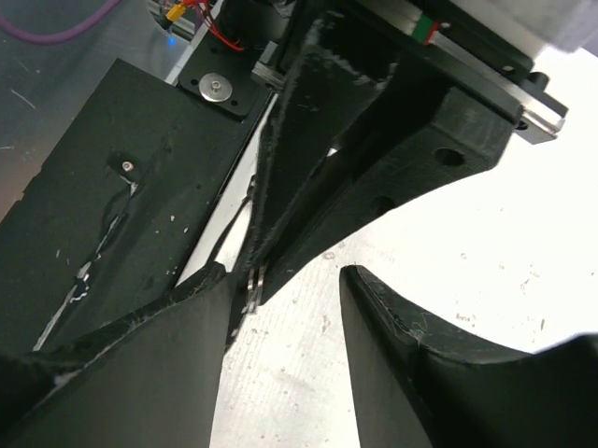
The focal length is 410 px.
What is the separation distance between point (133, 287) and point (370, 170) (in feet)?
0.840

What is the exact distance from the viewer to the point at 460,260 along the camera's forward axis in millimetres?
407

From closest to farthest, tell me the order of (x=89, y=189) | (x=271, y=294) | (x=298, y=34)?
(x=298, y=34), (x=271, y=294), (x=89, y=189)

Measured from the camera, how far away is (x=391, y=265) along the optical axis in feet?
1.261

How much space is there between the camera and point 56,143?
325mm

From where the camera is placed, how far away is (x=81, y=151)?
0.329m

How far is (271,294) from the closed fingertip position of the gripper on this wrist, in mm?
30

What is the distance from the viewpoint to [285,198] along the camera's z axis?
0.452 feet

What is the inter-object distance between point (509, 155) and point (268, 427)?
1.262 feet

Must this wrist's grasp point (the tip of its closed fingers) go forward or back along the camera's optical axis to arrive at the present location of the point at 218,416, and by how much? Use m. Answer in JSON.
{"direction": "forward", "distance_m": 0.160}

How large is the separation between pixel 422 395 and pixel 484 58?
0.277ft

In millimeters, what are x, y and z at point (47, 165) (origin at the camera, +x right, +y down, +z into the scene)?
(-202, -47, 319)

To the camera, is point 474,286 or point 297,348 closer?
point 297,348

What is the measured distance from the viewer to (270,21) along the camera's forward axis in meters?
0.363

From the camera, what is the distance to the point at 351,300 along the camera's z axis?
12.5cm

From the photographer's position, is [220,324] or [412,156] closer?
[412,156]

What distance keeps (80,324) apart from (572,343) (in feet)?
1.081

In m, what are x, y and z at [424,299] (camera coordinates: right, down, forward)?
(0.119, 0.071, 0.385)

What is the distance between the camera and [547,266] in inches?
17.21

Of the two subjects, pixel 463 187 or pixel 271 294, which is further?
pixel 463 187

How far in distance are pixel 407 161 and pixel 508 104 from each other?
28mm

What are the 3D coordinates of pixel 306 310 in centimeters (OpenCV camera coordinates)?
(0.7, 7.4, 35.0)

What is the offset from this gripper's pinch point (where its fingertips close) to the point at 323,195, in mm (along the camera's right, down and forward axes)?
(14, -28, -8)

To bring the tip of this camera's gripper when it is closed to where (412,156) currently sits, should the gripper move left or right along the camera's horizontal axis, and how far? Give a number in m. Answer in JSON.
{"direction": "right", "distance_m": 0.036}

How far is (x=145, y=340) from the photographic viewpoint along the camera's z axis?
0.079 meters

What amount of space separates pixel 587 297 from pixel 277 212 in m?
0.447

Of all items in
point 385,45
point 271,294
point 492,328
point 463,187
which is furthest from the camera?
point 463,187
